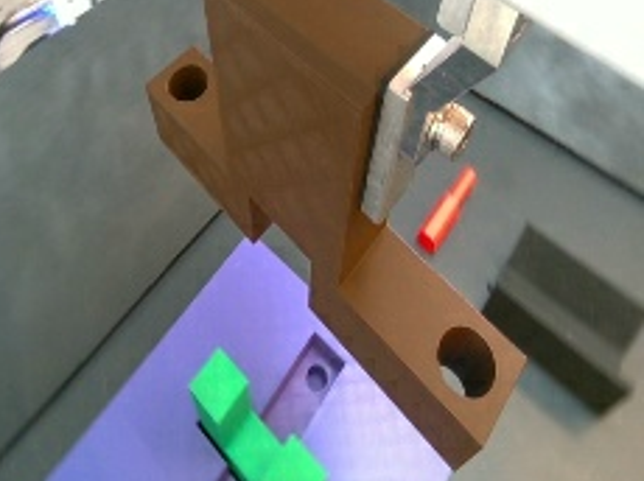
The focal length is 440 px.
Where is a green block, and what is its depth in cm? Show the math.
Location: (219, 392)
Endpoints: (199, 376), (242, 420)
Apparent size = √((242 - 199)² + (420 - 376)²) = 62 px
Actual size ≈ 4.2 cm
Depth = focal length · actual size / apparent size = 440 · 4.2 / 62 = 29.8 cm
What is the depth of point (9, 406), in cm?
38.7
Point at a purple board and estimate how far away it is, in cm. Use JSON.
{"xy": [144, 474], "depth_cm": 32.9}
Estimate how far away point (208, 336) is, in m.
0.381
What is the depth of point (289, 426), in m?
0.363
